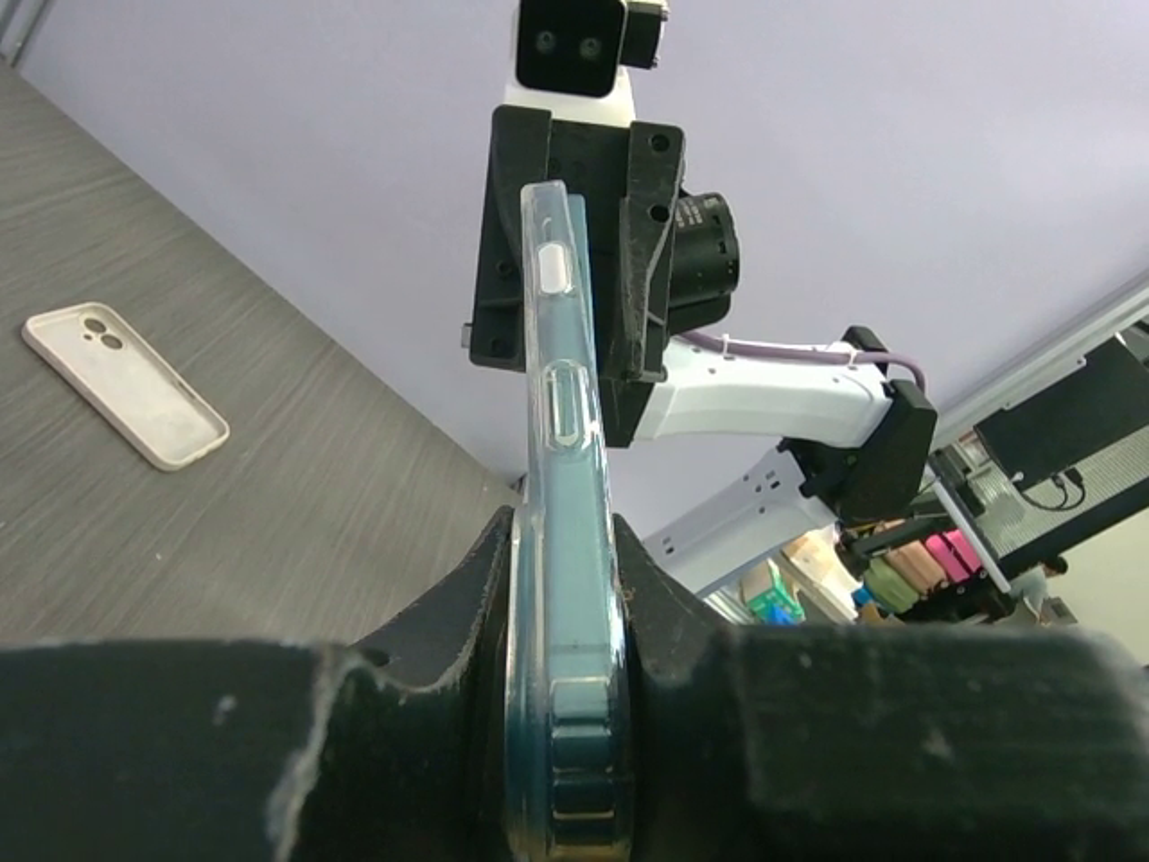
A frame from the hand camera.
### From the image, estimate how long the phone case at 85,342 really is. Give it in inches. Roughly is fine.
6

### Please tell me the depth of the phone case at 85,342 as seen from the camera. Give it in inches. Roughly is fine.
21

